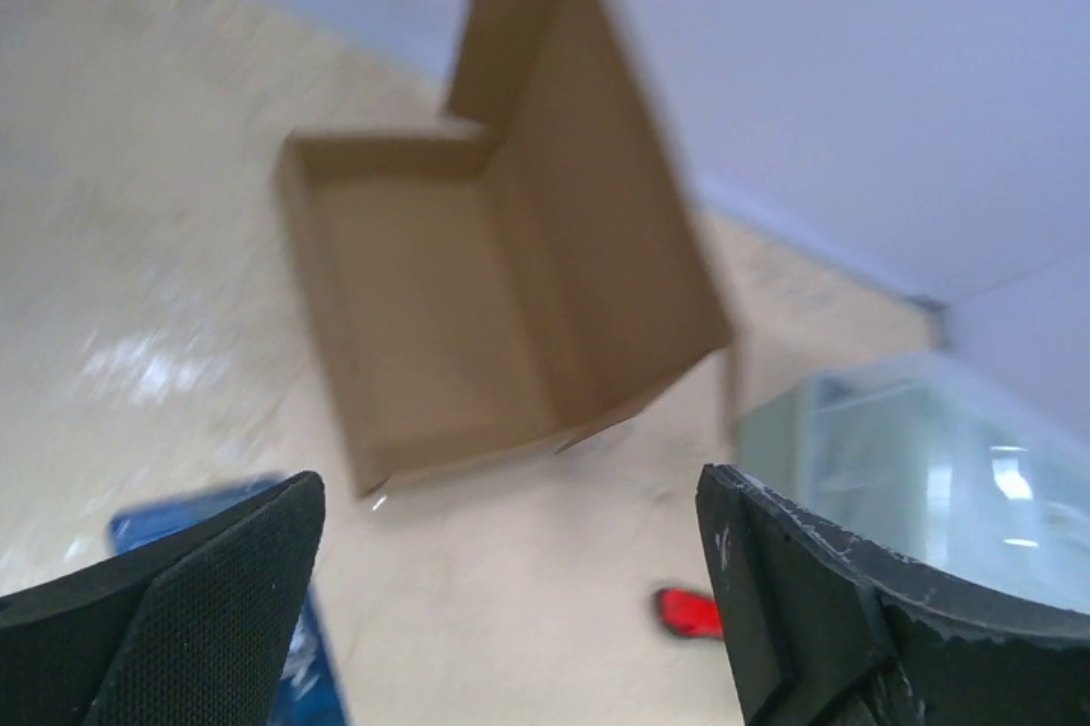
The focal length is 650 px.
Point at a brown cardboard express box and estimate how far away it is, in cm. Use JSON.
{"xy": [515, 306], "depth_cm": 59.8}
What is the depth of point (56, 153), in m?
0.45
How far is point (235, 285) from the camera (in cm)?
48.3
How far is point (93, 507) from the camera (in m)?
0.40
